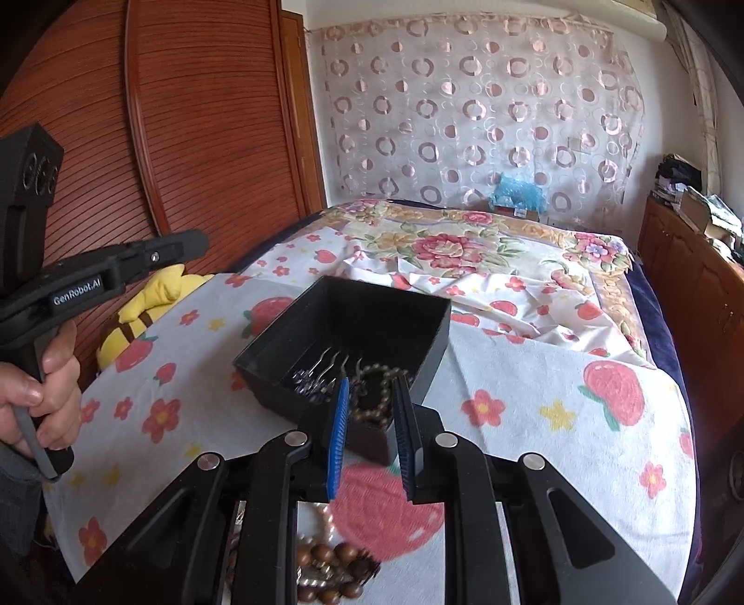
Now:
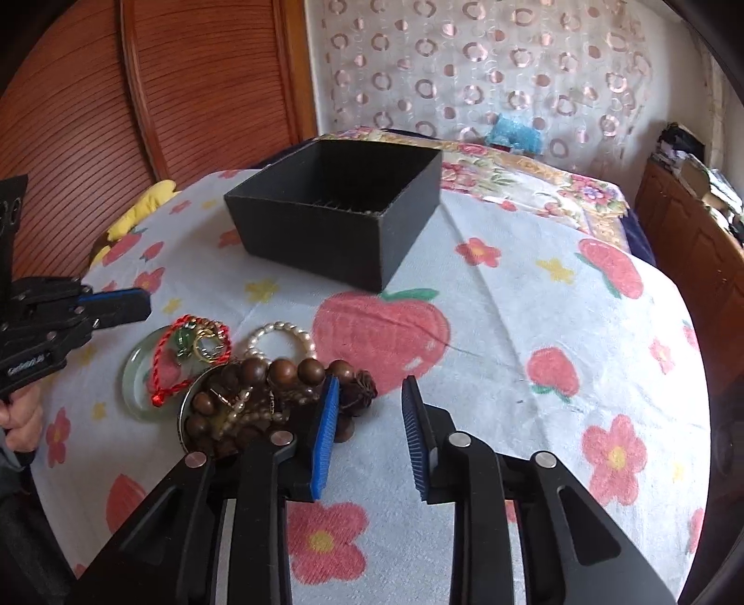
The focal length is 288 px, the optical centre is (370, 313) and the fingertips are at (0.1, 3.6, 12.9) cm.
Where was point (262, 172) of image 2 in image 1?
[267, 329]
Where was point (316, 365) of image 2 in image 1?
[327, 549]
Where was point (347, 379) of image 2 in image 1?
[355, 557]
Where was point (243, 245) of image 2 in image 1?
[255, 396]
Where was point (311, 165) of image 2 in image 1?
[317, 305]
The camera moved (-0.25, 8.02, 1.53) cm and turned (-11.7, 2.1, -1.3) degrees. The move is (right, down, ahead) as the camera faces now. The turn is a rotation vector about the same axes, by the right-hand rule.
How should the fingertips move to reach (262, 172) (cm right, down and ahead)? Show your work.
Match in image 1: (267, 329)
Lens distortion: too large to triangulate
Depth by eye ≈ 20.3 cm
Right of the camera ≈ -8.8 cm
Down from the camera ≈ -11.5 cm
From the fingertips = (right, down, depth) - fingertips = (-8.8, -11.5, 20.3) - (0.1, 3.6, 12.9) = (-8.9, -15.1, 7.4) cm
Is that point where the fingertips would close? no
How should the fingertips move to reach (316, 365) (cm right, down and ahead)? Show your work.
Match in image 1: (327, 549)
Lens distortion: too large to triangulate
Depth by eye ≈ 12.9 cm
Right of the camera = (x - centre x) * depth / focal length = (316 - 370) * 12.9 / 288 = -2.4 cm
Down from the camera = (y - centre y) * depth / focal length = (365 - 313) * 12.9 / 288 = 2.3 cm
From the fingertips = (right, down, depth) - fingertips = (-2.4, 2.3, 12.9) - (0.1, 3.6, 12.9) = (-2.5, -1.3, 0.0) cm
Is that point where the fingertips would close? maybe
